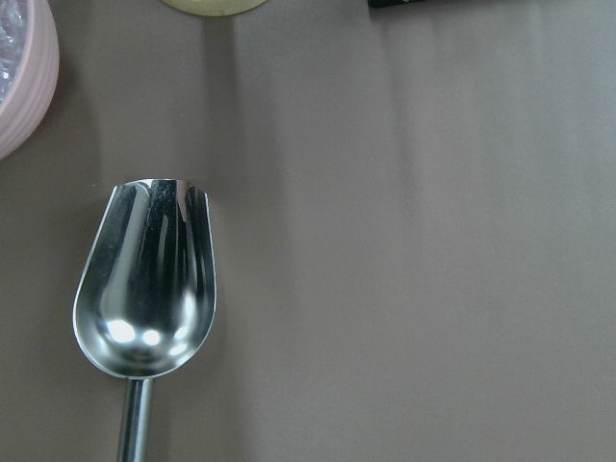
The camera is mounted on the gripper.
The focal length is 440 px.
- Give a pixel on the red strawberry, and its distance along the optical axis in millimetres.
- The camera can't see the red strawberry from here.
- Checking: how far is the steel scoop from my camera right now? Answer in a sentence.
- The steel scoop appears at a camera distance of 313 millimeters.
